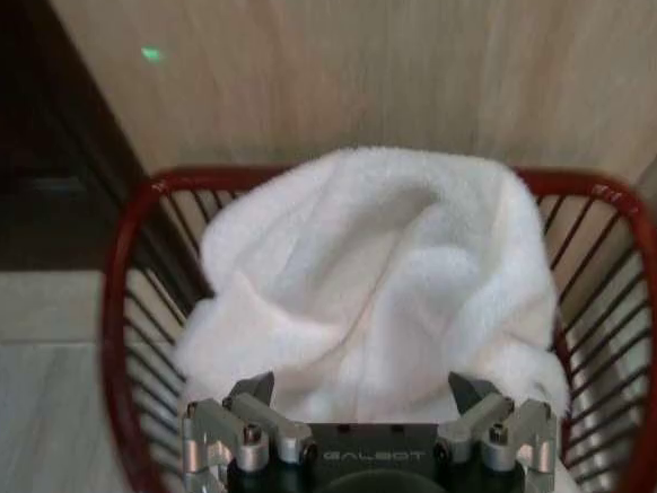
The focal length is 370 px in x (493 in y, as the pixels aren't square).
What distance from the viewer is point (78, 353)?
701 mm

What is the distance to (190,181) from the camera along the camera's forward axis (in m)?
0.321

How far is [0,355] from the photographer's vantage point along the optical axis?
712 millimetres

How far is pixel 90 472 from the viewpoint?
2.024 feet

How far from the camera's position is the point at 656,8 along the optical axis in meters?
0.237

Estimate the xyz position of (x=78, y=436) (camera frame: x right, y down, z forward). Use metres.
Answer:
(-0.430, 0.246, 0.642)

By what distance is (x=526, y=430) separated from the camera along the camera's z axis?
0.435 ft

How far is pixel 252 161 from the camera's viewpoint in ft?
1.126

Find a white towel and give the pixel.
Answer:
(374, 291)

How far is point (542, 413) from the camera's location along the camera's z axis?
14.0cm
